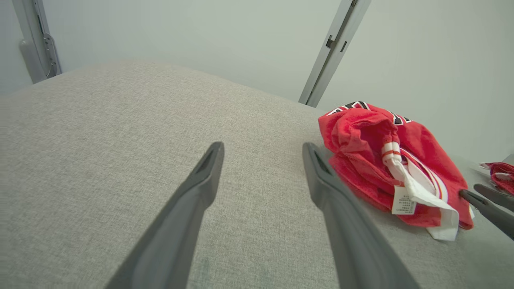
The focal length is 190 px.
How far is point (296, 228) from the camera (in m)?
0.194
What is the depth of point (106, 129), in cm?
22.6
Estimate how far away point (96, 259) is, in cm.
13.7
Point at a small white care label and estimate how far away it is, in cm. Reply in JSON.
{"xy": [404, 206], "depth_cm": 20.9}
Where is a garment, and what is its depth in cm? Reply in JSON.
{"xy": [390, 159], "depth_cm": 20.7}
